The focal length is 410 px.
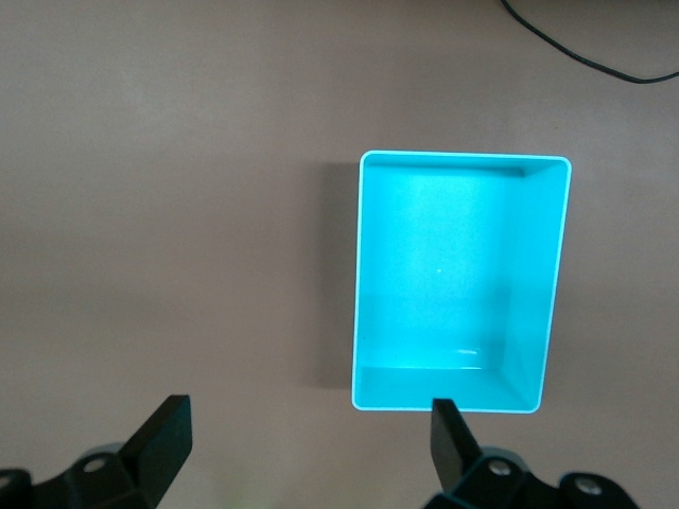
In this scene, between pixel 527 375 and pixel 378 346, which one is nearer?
pixel 527 375

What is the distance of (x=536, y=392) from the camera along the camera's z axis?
498 mm

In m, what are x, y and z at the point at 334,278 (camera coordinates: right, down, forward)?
(-0.010, 0.031, 0.583)

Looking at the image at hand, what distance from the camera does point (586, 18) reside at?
1.716 ft

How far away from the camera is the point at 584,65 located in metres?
0.533

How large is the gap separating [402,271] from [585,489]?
490 millimetres

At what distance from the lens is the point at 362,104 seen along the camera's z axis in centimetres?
54.1

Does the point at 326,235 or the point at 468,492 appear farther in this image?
the point at 326,235

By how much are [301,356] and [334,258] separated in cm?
15.6

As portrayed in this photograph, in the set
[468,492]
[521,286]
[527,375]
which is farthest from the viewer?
[521,286]

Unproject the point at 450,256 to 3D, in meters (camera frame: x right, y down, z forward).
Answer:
(0.153, 0.000, 0.578)

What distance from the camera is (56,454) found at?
0.631 metres

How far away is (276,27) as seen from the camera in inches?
20.56

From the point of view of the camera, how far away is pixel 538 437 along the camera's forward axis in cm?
63.2

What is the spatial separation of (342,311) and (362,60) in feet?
1.114

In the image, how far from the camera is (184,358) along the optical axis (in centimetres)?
60.4

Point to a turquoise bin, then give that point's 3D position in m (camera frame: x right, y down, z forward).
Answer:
[460,282], at (0.170, 0.038, 0.586)

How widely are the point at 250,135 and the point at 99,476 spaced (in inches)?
19.66
